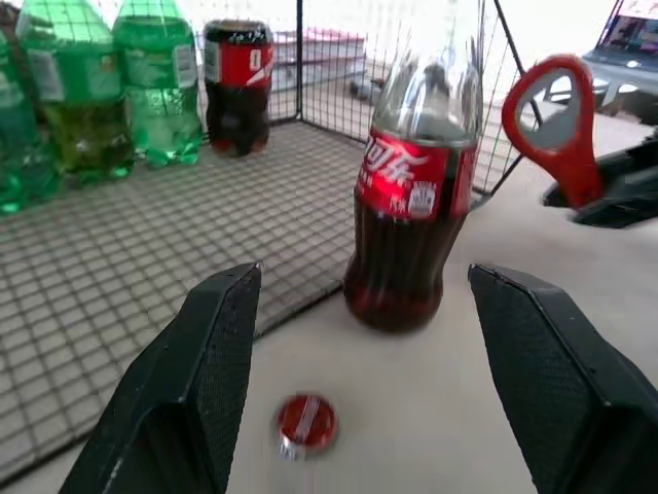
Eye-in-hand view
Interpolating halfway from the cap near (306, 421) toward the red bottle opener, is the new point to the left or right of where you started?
right

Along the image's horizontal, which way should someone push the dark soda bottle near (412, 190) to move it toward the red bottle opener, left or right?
right

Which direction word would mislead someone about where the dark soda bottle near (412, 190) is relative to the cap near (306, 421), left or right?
left

